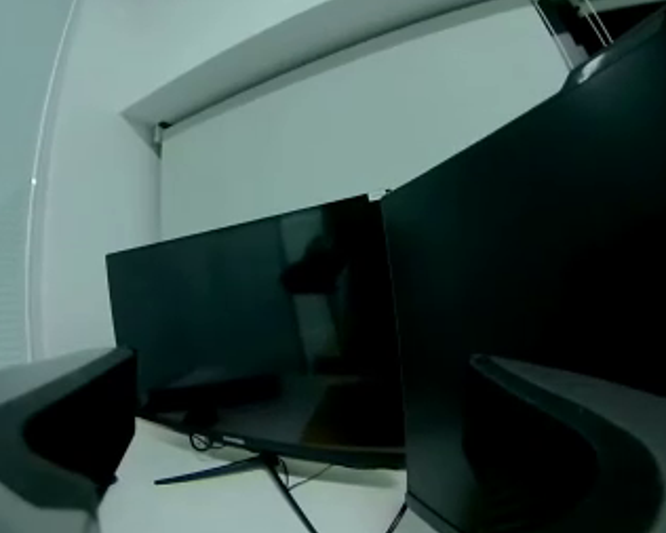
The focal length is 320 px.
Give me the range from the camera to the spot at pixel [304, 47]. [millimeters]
749 millimeters, roughly.

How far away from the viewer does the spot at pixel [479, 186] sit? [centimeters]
Looks like 19.7 centimeters.

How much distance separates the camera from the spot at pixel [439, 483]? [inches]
Its depth is about 10.2 inches.

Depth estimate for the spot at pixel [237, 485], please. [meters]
The depth is 0.521 meters.

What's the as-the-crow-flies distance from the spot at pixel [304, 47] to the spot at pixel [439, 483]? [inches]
Approximately 37.3 inches.

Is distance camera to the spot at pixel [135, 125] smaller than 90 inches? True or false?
True

